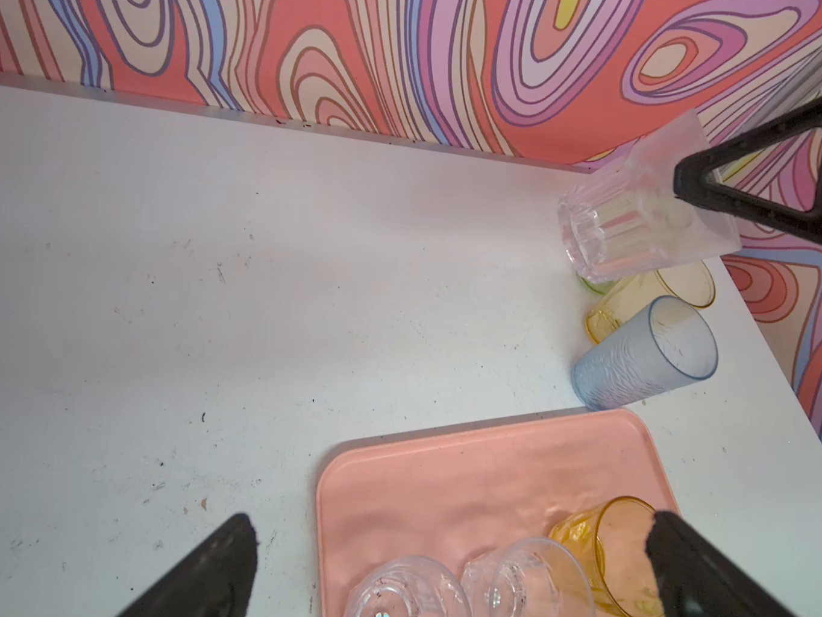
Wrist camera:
Q1. Which thirds line could the ribbed blue-grey plastic tumbler reach without crossing the centre of the frame: right or left?
a. right
b. left
A1. a

Q2. Hit the ribbed blue-grey plastic tumbler sideways toward the farthest side edge of the frame. Which way is that, right or left?
a. left
b. right
A2. a

